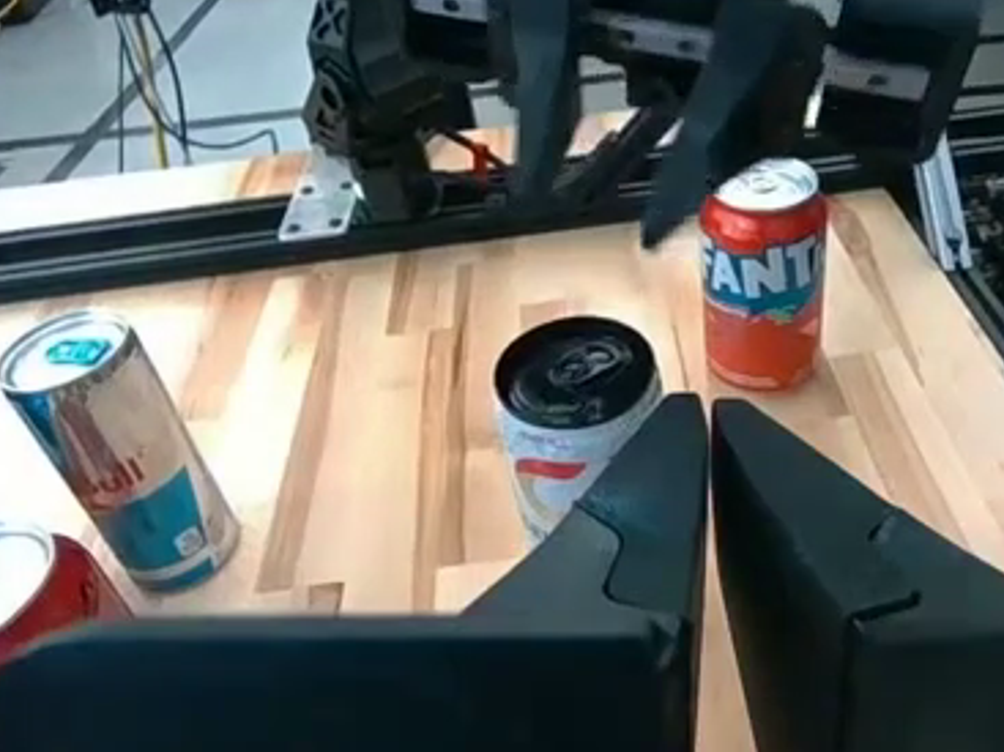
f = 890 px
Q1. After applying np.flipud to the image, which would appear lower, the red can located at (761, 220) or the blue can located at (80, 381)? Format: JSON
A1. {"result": "the red can"}

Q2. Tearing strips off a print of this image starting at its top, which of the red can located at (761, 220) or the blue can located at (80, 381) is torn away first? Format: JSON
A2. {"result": "the red can"}

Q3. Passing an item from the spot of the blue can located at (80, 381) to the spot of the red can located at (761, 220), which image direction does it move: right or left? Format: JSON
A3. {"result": "right"}

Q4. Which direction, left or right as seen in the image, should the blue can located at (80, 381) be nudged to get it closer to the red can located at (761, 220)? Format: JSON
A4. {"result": "right"}

